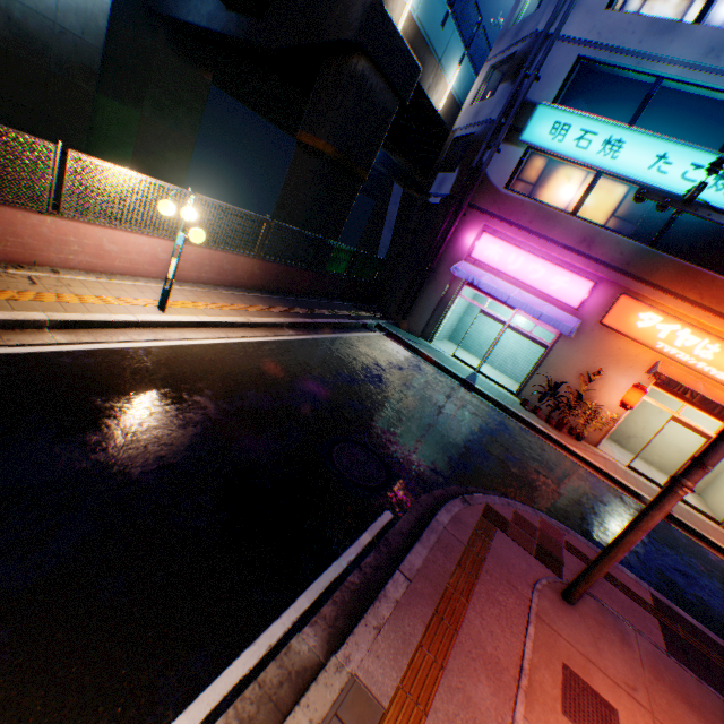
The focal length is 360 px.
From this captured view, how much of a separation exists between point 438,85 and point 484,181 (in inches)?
241

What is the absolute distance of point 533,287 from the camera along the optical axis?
1392cm

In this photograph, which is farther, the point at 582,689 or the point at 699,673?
the point at 699,673

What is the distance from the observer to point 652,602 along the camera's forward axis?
6.41 meters

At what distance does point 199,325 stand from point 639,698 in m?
9.35

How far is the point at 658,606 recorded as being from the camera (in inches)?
251

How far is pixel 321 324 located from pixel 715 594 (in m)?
12.0

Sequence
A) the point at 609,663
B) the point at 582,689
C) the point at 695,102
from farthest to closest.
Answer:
the point at 695,102
the point at 609,663
the point at 582,689

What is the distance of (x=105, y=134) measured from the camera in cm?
1723

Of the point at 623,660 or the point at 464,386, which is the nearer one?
the point at 623,660

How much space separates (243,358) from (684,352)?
13.8 meters

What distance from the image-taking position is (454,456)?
8.33 m

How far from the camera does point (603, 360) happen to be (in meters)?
13.2

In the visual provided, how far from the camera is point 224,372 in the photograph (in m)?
7.04

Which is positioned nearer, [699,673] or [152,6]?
[699,673]

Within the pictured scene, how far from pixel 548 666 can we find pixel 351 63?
51.0ft

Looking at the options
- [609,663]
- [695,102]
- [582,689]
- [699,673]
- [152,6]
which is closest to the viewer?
[582,689]

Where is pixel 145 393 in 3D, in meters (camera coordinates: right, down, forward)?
(-3.32, 0.48, 5.55)

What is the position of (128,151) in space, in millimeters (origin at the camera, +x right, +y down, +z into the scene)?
(-11807, -10664, 18297)

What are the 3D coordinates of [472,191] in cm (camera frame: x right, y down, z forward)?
(436, -673, 1431)

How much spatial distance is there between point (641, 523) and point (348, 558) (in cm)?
394

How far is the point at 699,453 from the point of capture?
179 inches

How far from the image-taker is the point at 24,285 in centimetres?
619
